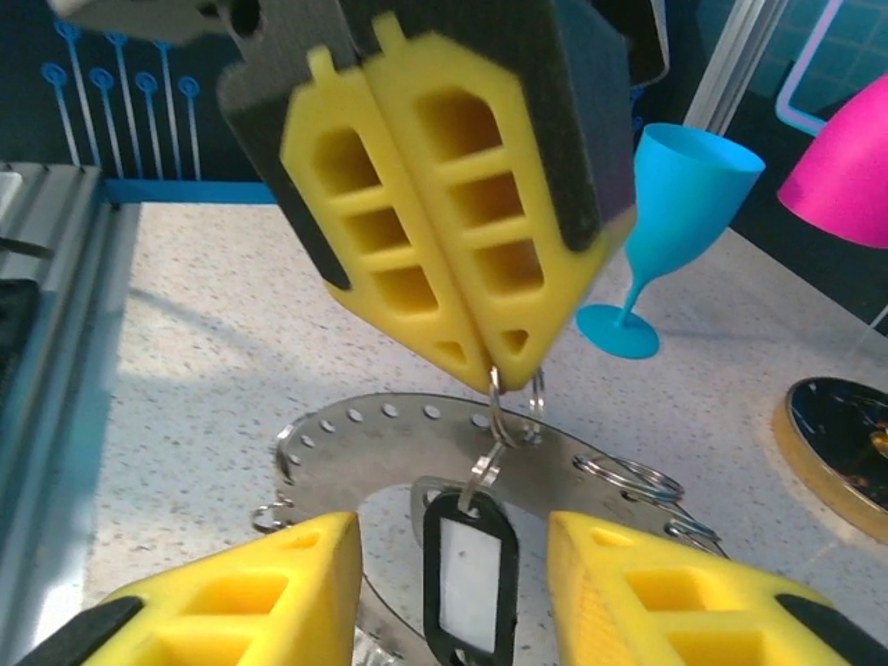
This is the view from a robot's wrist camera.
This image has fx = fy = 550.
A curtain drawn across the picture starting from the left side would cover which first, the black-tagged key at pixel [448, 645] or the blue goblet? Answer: the black-tagged key
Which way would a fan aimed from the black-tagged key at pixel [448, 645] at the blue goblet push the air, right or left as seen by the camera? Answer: right
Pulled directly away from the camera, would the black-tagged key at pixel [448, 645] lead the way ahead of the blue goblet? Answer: no
